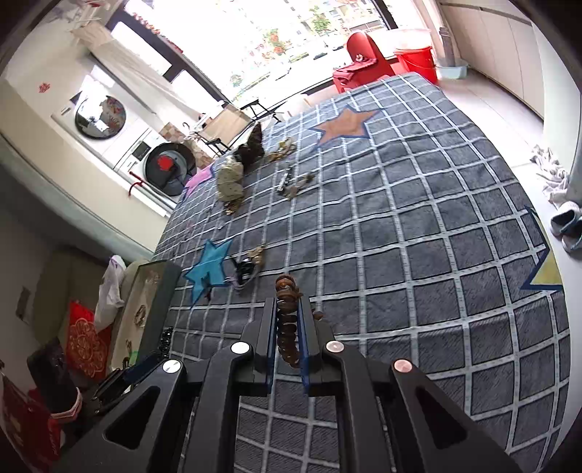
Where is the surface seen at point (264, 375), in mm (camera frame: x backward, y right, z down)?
(-69, -7, 44)

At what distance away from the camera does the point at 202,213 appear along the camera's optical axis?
480 mm

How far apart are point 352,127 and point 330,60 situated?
6.094 feet

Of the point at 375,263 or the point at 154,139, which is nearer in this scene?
the point at 375,263

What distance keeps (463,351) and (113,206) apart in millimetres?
1496

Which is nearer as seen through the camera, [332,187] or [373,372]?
[373,372]

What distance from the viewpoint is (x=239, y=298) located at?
274 millimetres

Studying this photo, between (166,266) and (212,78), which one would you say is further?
(212,78)

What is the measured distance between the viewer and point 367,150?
0.275 m

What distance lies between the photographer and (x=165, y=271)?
1.241ft

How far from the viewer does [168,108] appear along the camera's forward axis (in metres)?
1.684

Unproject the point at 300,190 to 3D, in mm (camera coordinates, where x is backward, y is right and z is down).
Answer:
(-313, 22, -84)

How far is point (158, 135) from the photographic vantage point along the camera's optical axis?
164.9 centimetres

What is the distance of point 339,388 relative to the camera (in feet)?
0.209

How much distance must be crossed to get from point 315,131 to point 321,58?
1.810m

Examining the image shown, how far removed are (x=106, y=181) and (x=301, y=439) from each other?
4.962 feet

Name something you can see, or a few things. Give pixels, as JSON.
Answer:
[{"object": "brown beaded bracelet", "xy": [287, 320]}]

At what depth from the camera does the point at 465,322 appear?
122 mm
